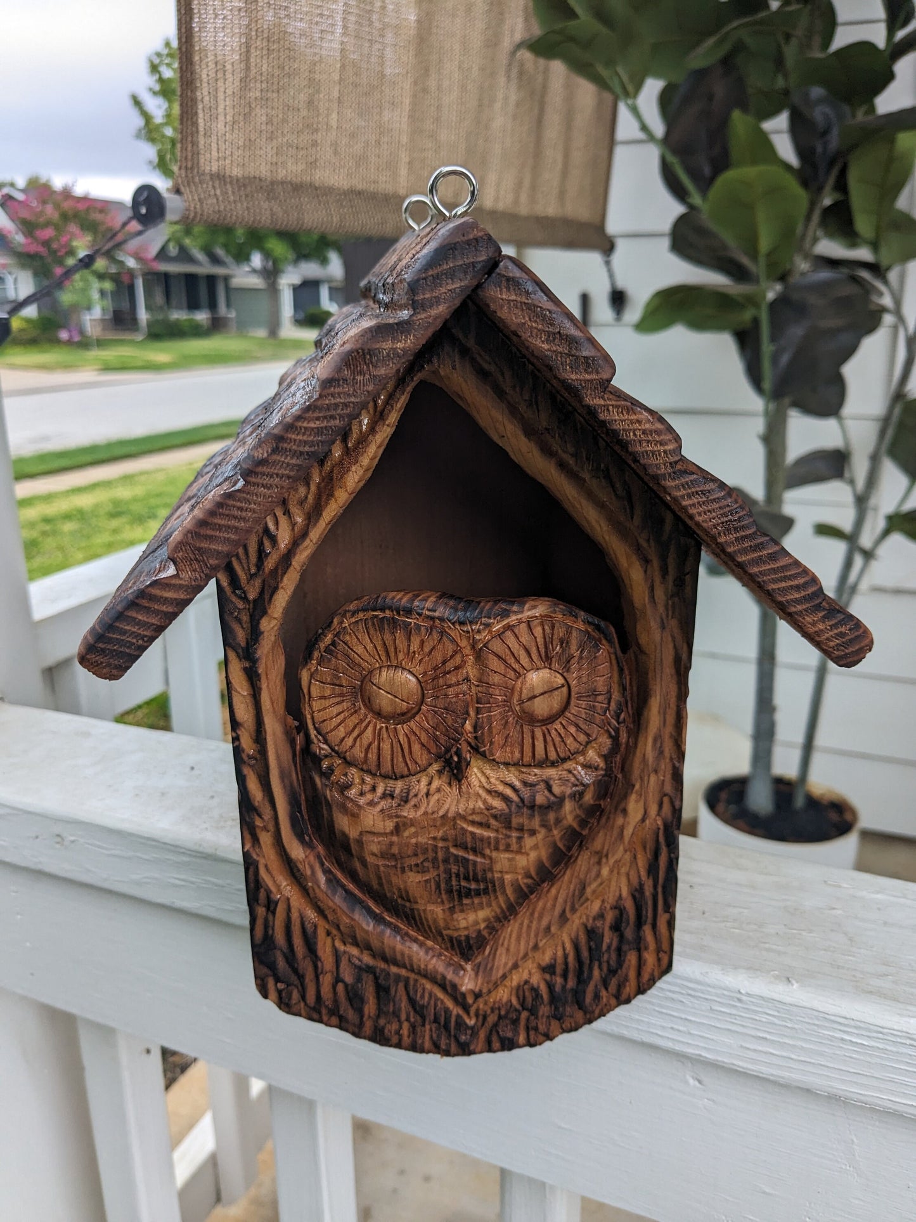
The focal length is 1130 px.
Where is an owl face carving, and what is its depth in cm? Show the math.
Position in the image: (458, 752)
Edges: (399, 917), (513, 602)
Size in the image = sqrt((513 - 399)**2 + (917 - 602)**2) = 335 px
Actual size ~ 12.1 cm
Depth = focal length * actual size / size in the image = 1130 * 12.1 / 335 = 40.8 cm
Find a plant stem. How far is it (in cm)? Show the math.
Position in the image: (768, 619)
Edges: (764, 262), (764, 814)
Size in the image = 814 - 262 = 552 px
Actual size ~ 49.6 cm
Depth = focal length * actual size / size in the image = 1130 * 49.6 / 552 = 101.5 cm
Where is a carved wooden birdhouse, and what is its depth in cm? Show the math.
Position in the image: (459, 657)
Edges: (447, 224), (466, 1049)
Size in the image = sqrt((466 - 447)**2 + (1049 - 224)**2) = 825 px
Actual size ~ 29.8 cm
Depth = focal length * actual size / size in the image = 1130 * 29.8 / 825 = 40.8 cm
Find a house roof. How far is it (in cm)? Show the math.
Position in the image: (373, 370)
Edges: (201, 468), (727, 486)
Size in the image = sqrt((727 - 201)**2 + (486 - 468)**2) = 526 px
Actual size ~ 16.4 cm
Depth = focal length * actual size / size in the image = 1130 * 16.4 / 526 = 35.2 cm
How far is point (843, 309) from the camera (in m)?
0.810
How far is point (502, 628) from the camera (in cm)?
39.6
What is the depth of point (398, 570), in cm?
47.8
